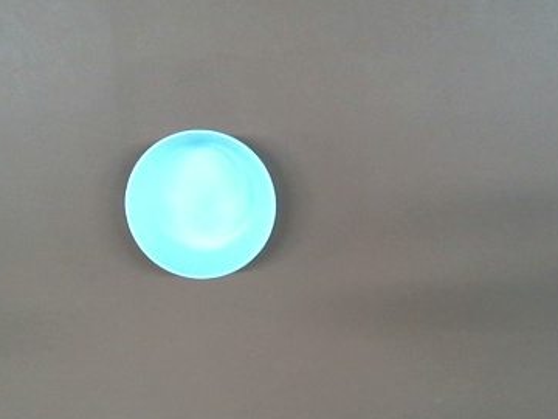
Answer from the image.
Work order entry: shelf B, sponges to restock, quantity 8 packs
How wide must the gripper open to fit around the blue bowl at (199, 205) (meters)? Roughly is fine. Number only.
0.12
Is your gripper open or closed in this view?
Can't tell; it isn't visible
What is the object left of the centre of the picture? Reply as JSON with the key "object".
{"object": "light blue round dish"}
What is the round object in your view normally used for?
It looks like a small dish or bowl, which is normally used for holding food or small items.
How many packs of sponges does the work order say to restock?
The work order says to restock 8 packs of sponges.
